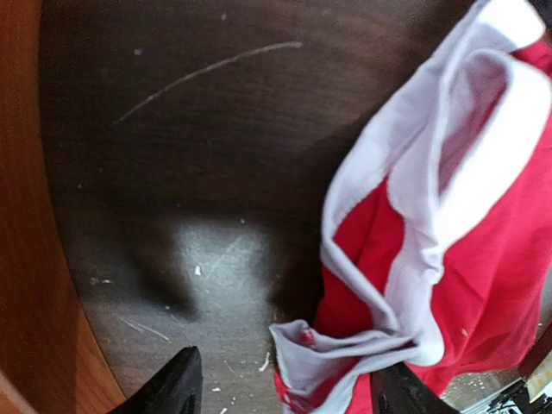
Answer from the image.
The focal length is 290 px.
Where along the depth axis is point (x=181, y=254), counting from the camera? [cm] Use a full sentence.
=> The range from the camera to point (x=181, y=254) is 9.0 cm.
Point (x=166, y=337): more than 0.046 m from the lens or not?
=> yes
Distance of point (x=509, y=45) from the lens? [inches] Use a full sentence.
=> Along the camera's viewing axis, point (x=509, y=45) is 2.6 in out.
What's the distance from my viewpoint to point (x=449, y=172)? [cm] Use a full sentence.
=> The distance from the camera to point (x=449, y=172) is 7.2 cm.
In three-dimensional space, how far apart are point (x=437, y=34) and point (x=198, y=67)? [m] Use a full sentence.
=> The real-world distance between point (x=437, y=34) and point (x=198, y=67) is approximately 0.076 m.
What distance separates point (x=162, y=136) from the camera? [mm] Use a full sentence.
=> From where the picture was taken, point (x=162, y=136) is about 73 mm away.
